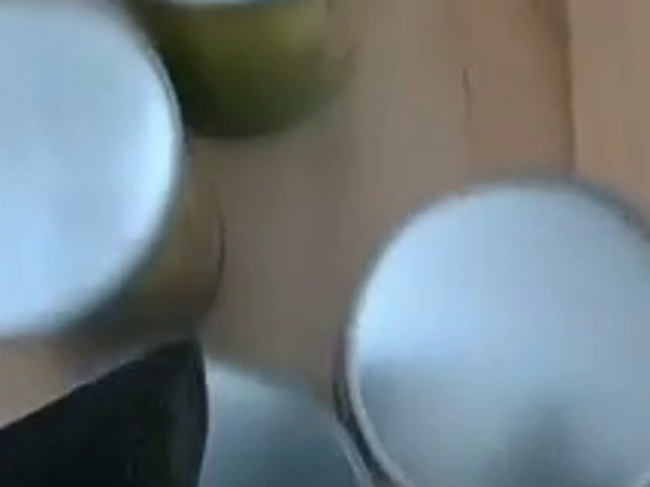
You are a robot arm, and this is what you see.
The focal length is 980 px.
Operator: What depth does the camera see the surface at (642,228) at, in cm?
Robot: 17.1 cm
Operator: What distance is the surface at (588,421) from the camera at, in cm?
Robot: 16.5 cm
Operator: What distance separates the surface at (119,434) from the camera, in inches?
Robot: 3.4 in
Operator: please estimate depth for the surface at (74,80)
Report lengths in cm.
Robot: 17.2 cm
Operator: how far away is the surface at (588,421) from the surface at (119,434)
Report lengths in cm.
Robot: 10.3 cm
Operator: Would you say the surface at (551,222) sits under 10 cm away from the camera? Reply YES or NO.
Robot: NO
